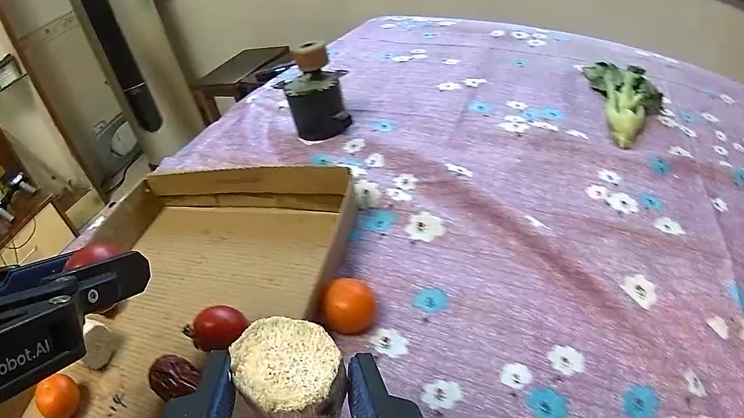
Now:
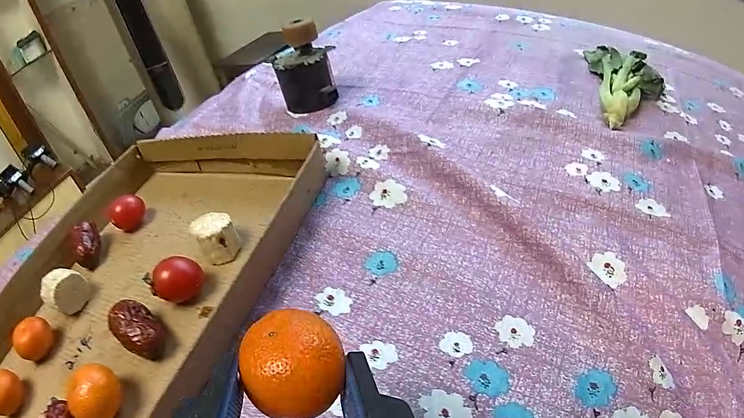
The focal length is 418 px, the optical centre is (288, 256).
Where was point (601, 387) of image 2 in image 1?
[645, 401]
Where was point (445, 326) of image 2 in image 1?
[502, 359]
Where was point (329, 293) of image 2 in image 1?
[383, 334]
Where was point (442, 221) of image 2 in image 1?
[482, 253]
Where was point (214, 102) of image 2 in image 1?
[217, 129]
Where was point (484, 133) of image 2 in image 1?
[504, 158]
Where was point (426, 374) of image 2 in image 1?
[492, 408]
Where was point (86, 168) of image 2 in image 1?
[64, 194]
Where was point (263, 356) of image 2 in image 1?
moved
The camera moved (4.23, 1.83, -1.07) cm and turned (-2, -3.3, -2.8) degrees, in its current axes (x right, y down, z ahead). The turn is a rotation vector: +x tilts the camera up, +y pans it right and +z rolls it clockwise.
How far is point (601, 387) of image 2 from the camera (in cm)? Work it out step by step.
Same point in image 1: (645, 401)
Lens distortion: too large to triangulate
Depth ≈ 15.2 cm
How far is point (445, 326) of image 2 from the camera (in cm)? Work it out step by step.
Same point in image 1: (502, 359)
Lens distortion: too large to triangulate
Depth ≈ 20.6 cm
